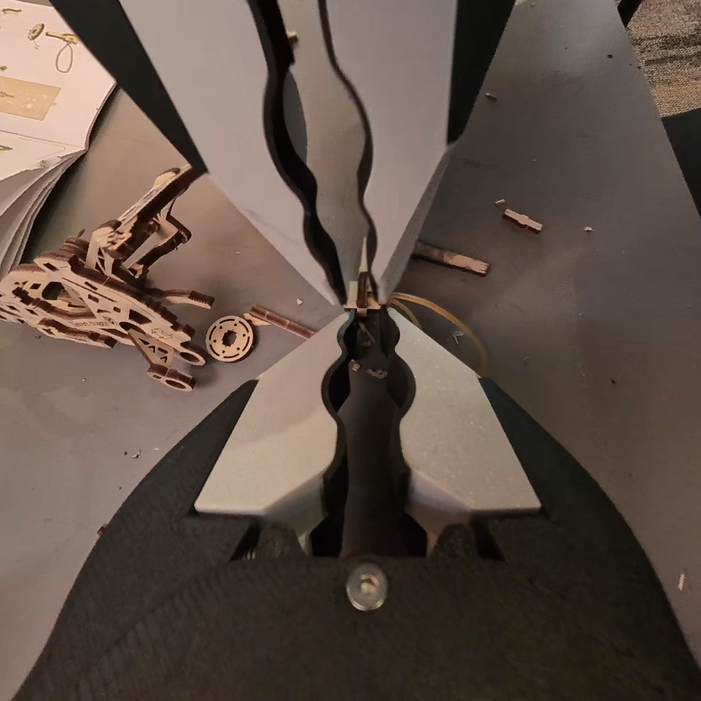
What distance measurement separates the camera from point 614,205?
15.7 centimetres

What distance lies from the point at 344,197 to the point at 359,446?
11.9 cm

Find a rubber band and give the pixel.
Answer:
(452, 320)

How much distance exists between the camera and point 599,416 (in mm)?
137

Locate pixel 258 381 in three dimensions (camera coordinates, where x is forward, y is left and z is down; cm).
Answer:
(9.6, 2.5, 0.9)

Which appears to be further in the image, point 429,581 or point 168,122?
point 168,122

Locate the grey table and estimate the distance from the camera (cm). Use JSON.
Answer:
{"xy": [580, 382], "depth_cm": 14.1}

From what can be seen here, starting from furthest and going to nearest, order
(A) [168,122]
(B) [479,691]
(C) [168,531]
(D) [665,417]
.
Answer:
1. (D) [665,417]
2. (A) [168,122]
3. (C) [168,531]
4. (B) [479,691]

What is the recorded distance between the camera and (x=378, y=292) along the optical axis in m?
0.126

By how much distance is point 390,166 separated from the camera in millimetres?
87

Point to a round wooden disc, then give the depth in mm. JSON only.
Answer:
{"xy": [230, 339], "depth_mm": 158}

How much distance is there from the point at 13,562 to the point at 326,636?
0.556 feet

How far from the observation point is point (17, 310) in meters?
0.146

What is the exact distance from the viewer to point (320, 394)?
90 millimetres

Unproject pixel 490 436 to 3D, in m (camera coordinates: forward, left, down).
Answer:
(0.076, -0.032, 0.019)

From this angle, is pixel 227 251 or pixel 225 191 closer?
pixel 225 191

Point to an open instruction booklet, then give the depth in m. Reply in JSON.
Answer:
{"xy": [15, 117], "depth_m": 0.191}

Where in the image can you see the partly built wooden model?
(81,302)

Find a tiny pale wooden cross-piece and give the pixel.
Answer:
(361,306)

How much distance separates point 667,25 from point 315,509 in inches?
67.43

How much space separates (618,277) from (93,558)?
0.657 ft

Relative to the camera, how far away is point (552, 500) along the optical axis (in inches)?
2.45

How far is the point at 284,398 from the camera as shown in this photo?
0.293 feet
